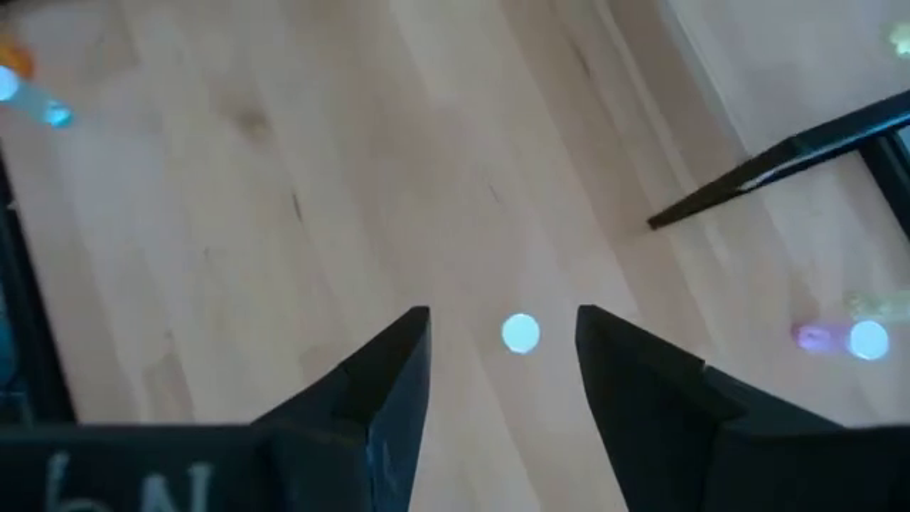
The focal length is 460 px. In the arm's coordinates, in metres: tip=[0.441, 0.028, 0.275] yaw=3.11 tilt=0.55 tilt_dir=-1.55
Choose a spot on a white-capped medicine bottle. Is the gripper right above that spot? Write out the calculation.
White-capped medicine bottle: pixel (519, 334)
Going straight down, the gripper lands at: (477, 337)
Offset right in the picture ≈ 0.028 m
Offset up in the picture ≈ 0.002 m
Picture right, in the arm's axes = (cos(yaw), sin(yaw)) = (cos(3.11), sin(3.11)) = (-1.000, 0.032)
Picture up, in the arm's axes = (-sin(yaw), cos(yaw)) = (-0.032, -1.000)
Move = offset right × picture right + offset up × picture up = 0.028 × (-1.000, 0.032) + 0.002 × (-0.032, -1.000) = (-0.028, -0.001) m
Goal = tip + move = (0.441, 0.028) + (-0.028, -0.001) = (0.413, 0.027) m
Distance to move = √((-0.028)² + (-0.001)²) = 0.028 m
Lined up (within 0.02 m)? 0.028 ≥ 0.02, so no
